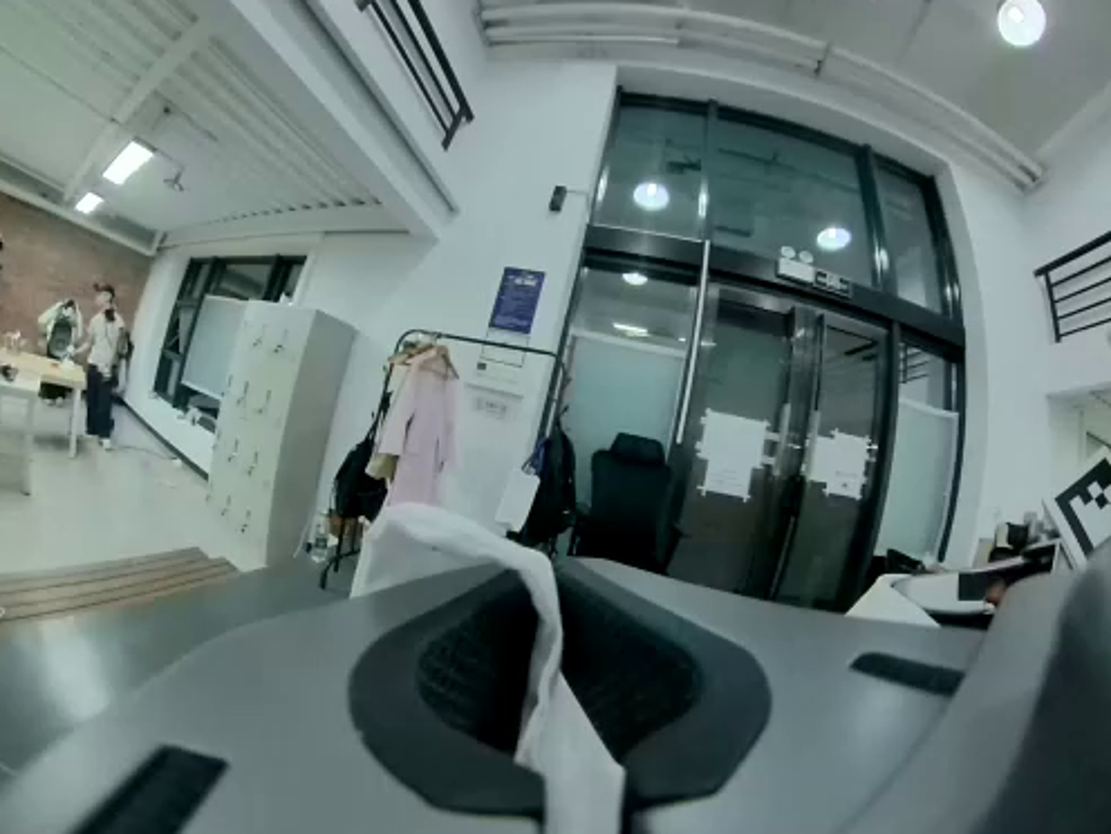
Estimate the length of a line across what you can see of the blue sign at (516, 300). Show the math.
Real span ≈ 46.2 cm
Endpoints: (508, 333), (524, 269)
Apparent span = sqrt((524 - 508)^2 + (333 - 269)^2) = 66 px
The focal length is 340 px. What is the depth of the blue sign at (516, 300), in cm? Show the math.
Distance = focal length * real span / apparent span = 340 * 46.2 / 66 = 238.0 cm
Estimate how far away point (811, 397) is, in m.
2.091
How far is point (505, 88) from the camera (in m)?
2.599
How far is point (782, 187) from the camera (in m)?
2.475
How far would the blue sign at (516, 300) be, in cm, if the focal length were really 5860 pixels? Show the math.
Distance = focal length * real span / apparent span = 5860 * 46.2 / 66 = 4102.0 cm
